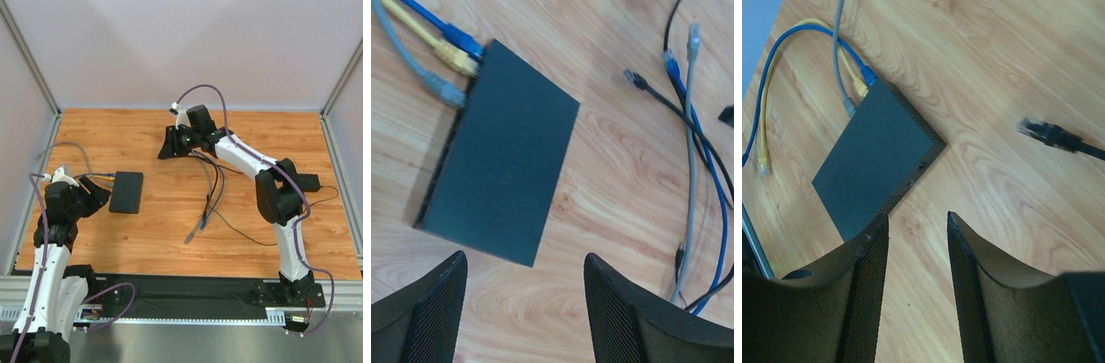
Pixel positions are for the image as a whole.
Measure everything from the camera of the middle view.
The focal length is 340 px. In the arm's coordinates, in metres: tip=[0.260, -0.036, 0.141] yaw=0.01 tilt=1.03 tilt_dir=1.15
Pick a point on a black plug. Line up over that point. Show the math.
Black plug: at (635, 79)
Spot straight below the gripper: (426, 243)
Offset right in the image ≈ 0.210 m
Offset up in the image ≈ 0.169 m
Image right, in the arm's axes = (cos(yaw), sin(yaw)) = (cos(0.01), sin(0.01)) = (1.000, 0.010)
Image up, in the arm's axes = (-sin(yaw), cos(yaw)) = (-0.010, 1.000)
Move = offset right · image right + offset up · image up = 0.210 · (1.000, 0.010) + 0.169 · (-0.010, 1.000) = (0.208, 0.171) m
New position = tip + move = (0.260, -0.036) + (0.208, 0.171) = (0.468, 0.135) m
Distance to move = √(0.208² + 0.171²) = 0.269 m
Lined up before moving (within 0.02 m)? 0.269 ≥ 0.02, so no
